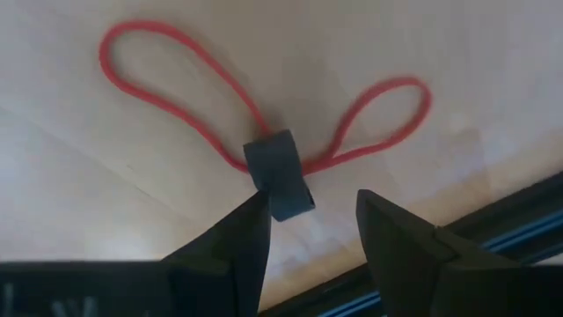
quick check: the dark wrap near (x=280, y=177) left or right of the tool tip
Answer: Going by the photo, left.
How much up-down offset separates the dark wrap near (x=280, y=177) from the TCP's approach line in the tool frame?
Answer: Nudge it 1.1 cm up.
What's the camera depth reading for the dark wrap near (x=280, y=177)?
Answer: I'd estimate 10.8 cm.
